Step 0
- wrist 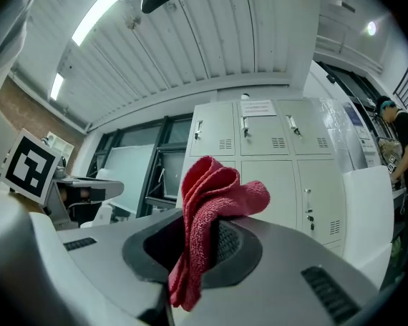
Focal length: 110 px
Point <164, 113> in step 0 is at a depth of 1.9 metres.
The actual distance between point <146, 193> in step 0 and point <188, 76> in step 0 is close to 2.0 metres.
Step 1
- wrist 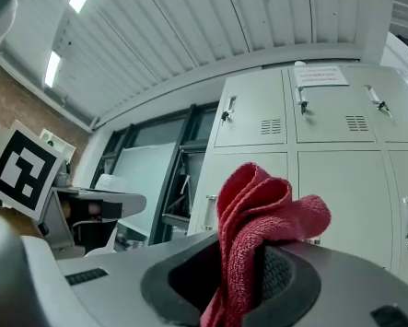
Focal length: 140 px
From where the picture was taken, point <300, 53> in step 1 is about 1.0 metres away.
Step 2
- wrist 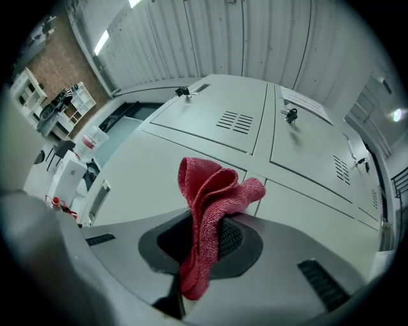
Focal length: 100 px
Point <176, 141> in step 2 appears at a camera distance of 0.2 metres.
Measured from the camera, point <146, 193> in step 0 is 1.4 metres away.
